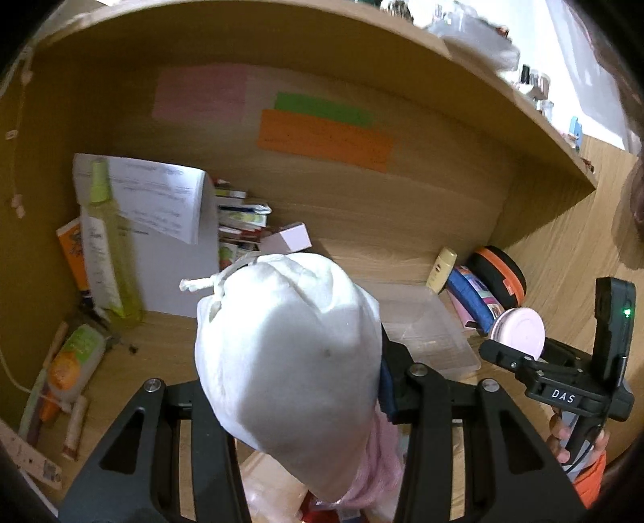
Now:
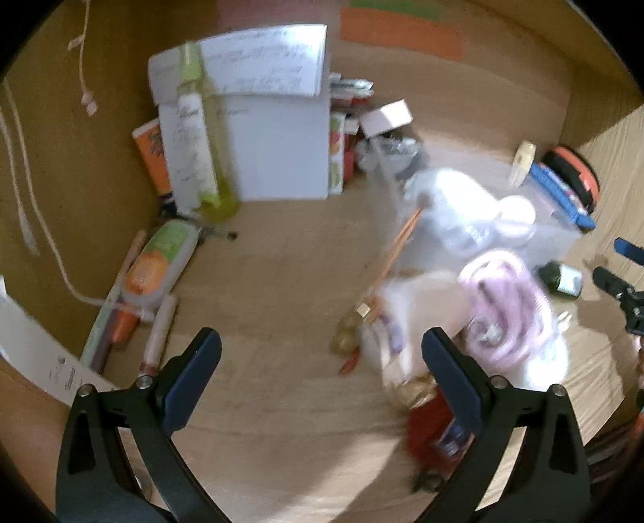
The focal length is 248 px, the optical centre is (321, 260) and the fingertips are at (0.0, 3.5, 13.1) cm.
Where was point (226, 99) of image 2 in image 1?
[129, 221]
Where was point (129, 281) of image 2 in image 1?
[52, 374]
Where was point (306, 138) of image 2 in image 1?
[196, 267]
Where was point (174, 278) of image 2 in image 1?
[85, 380]
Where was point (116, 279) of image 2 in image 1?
[43, 365]
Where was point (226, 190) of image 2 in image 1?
[130, 303]
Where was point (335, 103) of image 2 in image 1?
[224, 236]
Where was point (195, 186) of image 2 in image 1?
[105, 294]
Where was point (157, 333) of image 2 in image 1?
[74, 424]
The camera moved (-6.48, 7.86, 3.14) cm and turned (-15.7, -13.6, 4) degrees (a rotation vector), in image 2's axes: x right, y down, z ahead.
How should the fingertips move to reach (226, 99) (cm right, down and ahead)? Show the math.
Match in image 1: (129, 221)
Lens distortion: too large to triangulate
Depth by eye ≈ 22.0 cm
Right of the camera ≈ -10.7 cm
Down from the camera ≈ -18.1 cm
From the fingertips = (right, down, depth) - fingertips = (-10.7, -18.1, 22.0) - (0.0, 3.5, 13.1) = (-10.7, -21.6, 8.9) cm
Between the fingers? no
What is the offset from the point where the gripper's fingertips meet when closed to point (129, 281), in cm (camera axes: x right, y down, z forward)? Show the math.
Match in image 1: (52, 374)
Lens distortion: too large to triangulate
Depth by eye ≈ 18.5 cm
Right of the camera ≈ -18.5 cm
Down from the camera ≈ 2.0 cm
From the fingertips = (right, down, depth) - fingertips = (-18.5, 2.0, 18.5) - (0.0, 3.5, 13.1) = (-18.5, -1.5, 5.4) cm
Between the fingers? no
